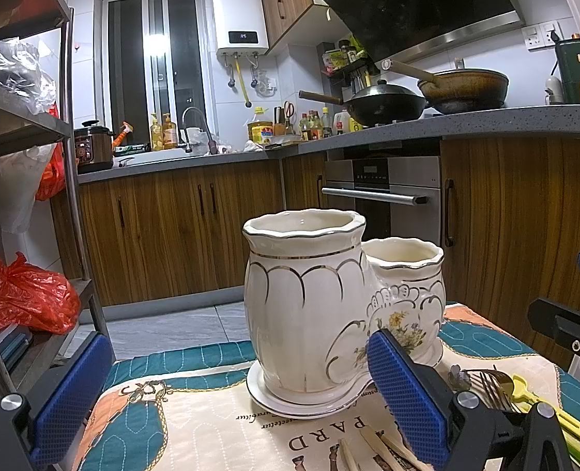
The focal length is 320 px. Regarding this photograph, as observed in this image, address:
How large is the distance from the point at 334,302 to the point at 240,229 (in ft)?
4.812

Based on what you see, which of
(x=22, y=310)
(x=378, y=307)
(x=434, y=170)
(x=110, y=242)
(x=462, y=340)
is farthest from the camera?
(x=110, y=242)

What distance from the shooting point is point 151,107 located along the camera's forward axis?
1.960m

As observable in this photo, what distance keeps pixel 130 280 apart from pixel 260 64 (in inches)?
65.92

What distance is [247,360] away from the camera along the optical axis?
0.957 ft

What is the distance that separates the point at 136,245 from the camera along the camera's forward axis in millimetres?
1442

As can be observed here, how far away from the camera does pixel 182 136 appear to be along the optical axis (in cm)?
197.5

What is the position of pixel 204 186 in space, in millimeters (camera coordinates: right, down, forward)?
(-418, -247, 1522)

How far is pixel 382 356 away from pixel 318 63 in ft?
7.228

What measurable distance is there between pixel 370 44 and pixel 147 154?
1.509m

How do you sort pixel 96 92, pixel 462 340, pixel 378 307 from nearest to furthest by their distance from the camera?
1. pixel 378 307
2. pixel 462 340
3. pixel 96 92

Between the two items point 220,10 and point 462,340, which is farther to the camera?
point 220,10

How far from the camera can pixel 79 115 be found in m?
1.557

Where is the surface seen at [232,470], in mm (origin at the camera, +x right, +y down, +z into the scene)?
(-32, 158, 169)

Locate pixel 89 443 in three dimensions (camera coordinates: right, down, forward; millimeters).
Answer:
(-152, 168, 175)

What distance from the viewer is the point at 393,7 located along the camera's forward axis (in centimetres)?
107.2

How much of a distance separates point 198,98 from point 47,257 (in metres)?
1.519

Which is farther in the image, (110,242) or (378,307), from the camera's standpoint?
(110,242)

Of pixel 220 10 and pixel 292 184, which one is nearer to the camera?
pixel 292 184

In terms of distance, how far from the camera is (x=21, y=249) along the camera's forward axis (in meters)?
0.880

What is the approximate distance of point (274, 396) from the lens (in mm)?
225

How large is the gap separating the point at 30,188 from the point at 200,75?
1719mm

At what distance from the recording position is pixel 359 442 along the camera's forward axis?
7.58 inches
